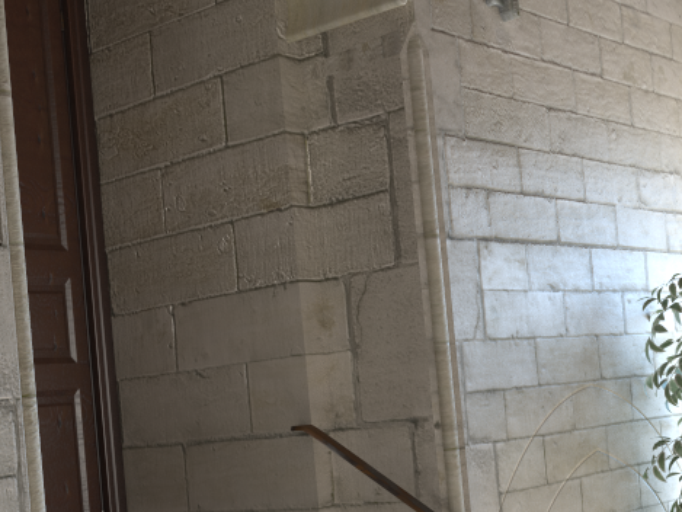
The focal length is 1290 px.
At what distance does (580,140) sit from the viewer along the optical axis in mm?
3981

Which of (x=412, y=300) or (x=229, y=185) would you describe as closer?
(x=412, y=300)

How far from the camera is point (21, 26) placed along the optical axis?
3897mm

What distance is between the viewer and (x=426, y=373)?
10.8 ft

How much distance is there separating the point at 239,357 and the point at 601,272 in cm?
116

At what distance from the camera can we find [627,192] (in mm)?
4178

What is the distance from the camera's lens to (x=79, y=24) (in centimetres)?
403

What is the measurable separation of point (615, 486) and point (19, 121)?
6.86 ft

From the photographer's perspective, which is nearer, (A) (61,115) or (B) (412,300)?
(B) (412,300)

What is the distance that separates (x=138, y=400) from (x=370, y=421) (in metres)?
0.82

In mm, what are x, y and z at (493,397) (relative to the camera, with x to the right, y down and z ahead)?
(405, 377, 3416)

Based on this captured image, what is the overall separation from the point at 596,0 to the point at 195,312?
5.34 ft

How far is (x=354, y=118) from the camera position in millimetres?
3483

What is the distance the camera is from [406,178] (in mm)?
3367

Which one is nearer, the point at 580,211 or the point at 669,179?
the point at 580,211

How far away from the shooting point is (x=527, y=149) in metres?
3.73

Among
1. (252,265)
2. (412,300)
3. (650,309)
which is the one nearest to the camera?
(412,300)

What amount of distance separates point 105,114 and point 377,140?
3.28 feet

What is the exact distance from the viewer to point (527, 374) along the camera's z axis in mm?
3563

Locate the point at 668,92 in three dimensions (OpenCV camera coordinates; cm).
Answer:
(112, -55, 451)

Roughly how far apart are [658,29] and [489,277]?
1.49m

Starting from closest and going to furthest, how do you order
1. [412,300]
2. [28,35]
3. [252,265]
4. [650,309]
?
[412,300]
[252,265]
[28,35]
[650,309]

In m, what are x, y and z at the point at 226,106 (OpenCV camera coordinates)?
(-0.32, -0.42, 3.66)
